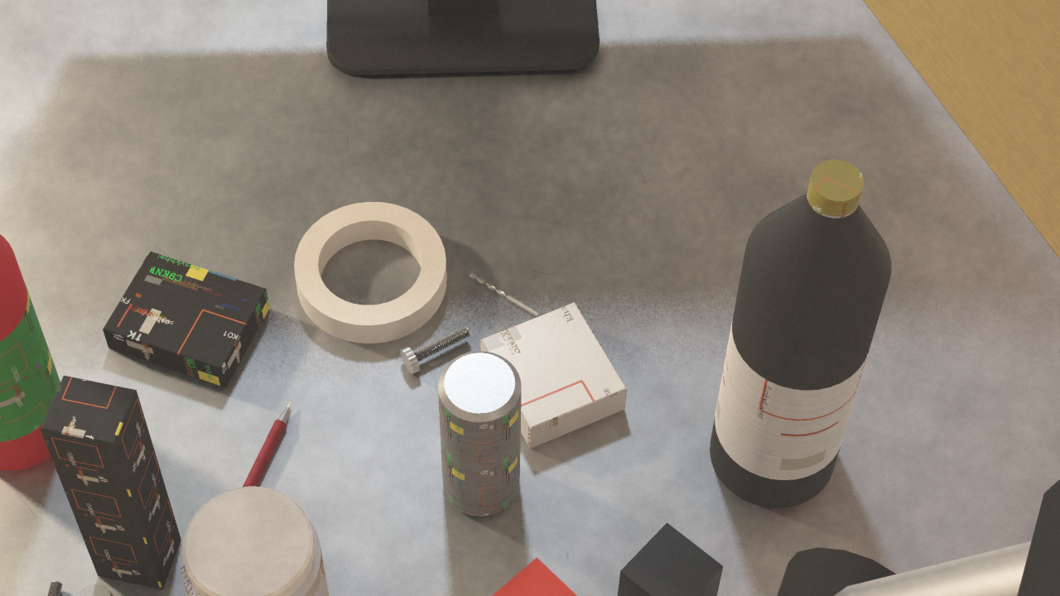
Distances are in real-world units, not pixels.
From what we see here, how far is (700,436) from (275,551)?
0.343m

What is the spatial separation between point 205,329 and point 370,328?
11.7 centimetres

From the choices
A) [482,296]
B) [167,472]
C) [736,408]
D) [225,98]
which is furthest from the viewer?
[225,98]

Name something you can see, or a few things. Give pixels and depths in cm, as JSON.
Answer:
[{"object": "bottle", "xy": [799, 341], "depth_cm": 114.4}]

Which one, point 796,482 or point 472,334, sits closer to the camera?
point 796,482

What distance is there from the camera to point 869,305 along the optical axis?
1.128m

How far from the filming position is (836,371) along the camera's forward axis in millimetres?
1175

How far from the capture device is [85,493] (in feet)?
3.862

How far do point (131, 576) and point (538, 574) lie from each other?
0.271m

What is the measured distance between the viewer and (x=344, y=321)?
136.9 centimetres

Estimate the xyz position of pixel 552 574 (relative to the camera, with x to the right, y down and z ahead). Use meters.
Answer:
(0.015, 0.179, 1.239)

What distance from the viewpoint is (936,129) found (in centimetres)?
150.7

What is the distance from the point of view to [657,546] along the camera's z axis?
124.5 centimetres

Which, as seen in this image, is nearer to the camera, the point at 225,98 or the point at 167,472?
the point at 167,472

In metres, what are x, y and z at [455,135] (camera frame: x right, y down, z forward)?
(-0.059, -0.127, 1.497)

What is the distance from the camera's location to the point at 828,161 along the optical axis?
1.091 meters

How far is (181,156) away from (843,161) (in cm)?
59.6

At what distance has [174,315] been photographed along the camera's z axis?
1367mm
